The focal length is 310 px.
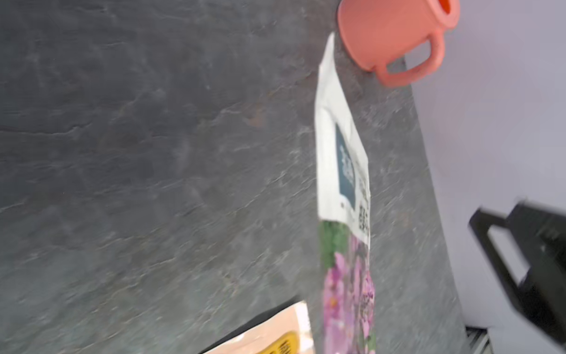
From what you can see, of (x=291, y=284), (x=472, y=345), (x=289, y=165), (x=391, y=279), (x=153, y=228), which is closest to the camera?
(x=153, y=228)

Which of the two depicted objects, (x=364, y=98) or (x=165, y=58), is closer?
(x=165, y=58)

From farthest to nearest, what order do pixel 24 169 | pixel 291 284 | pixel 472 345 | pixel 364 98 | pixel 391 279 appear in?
pixel 472 345 → pixel 364 98 → pixel 391 279 → pixel 291 284 → pixel 24 169

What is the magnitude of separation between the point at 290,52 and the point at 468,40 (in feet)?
1.036

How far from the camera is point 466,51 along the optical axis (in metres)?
0.473

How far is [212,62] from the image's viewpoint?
0.294 meters

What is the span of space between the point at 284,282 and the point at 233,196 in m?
0.089

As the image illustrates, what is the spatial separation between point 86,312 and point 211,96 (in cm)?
17.2

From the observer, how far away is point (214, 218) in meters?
0.267

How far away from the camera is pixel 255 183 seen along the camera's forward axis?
0.295 m

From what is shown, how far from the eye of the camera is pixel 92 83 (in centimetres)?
23.9

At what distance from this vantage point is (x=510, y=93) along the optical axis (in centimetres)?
43.5

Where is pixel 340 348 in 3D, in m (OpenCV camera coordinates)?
(0.014, 0.038, 0.071)

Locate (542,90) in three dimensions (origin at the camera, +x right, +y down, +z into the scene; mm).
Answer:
(371, -118, 404)

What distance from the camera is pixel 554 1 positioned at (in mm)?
382

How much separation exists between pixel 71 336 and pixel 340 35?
0.381 meters

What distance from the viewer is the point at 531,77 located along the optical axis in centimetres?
41.3

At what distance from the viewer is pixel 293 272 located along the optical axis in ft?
0.985

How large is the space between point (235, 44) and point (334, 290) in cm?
28.2

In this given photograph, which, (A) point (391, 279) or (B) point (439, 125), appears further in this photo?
(B) point (439, 125)

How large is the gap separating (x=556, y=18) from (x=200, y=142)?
48.0 centimetres

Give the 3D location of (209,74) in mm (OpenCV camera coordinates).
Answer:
(-60, -81, 289)

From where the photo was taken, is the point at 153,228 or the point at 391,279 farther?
the point at 391,279
